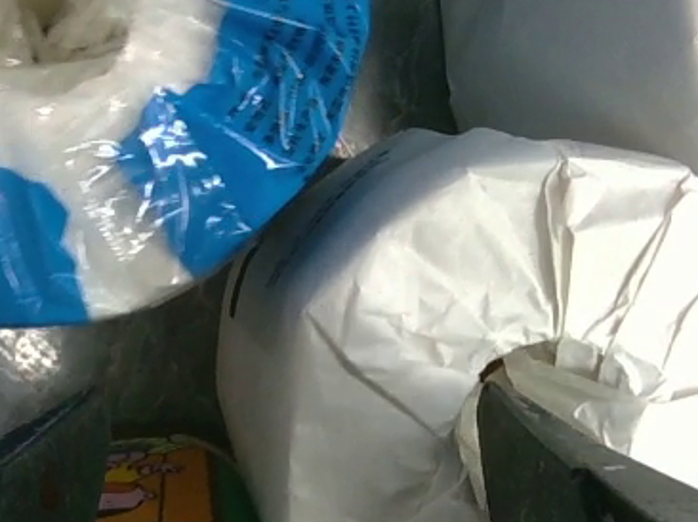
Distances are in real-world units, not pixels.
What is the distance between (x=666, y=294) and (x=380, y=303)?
0.049m

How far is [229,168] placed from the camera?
122 millimetres

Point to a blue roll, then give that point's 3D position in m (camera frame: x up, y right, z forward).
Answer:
[23, 60], at (0.032, -0.052, 0.119)

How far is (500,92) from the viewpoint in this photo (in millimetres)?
201

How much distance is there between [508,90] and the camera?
0.647 ft

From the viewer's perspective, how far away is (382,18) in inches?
9.25

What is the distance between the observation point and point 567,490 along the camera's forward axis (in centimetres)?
9.8

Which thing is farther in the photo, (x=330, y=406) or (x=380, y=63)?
(x=380, y=63)

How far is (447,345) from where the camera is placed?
0.414 ft

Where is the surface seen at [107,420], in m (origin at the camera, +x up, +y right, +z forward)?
(-0.032, -0.048, 0.144)

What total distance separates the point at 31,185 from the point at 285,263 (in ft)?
0.173

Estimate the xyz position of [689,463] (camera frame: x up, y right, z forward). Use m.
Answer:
(-0.037, 0.061, 0.136)

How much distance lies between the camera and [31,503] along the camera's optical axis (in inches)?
3.93

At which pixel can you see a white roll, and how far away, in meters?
[443, 421], 0.126 meters

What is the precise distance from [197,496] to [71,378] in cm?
7.0

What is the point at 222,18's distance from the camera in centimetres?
12.0

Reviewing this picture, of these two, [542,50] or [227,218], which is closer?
[227,218]

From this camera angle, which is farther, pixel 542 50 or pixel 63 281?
pixel 542 50

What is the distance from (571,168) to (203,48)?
6.3 centimetres
